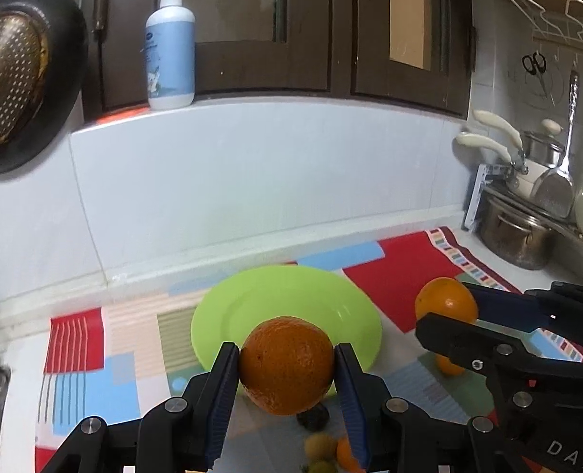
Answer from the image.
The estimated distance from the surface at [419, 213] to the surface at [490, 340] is 19.3 in.
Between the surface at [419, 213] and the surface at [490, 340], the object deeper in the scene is the surface at [419, 213].
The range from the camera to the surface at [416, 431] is 2.4 in.
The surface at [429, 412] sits 9.0 in from the camera.
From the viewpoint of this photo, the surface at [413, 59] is 18.4 in away.
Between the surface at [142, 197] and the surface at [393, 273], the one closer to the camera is the surface at [142, 197].
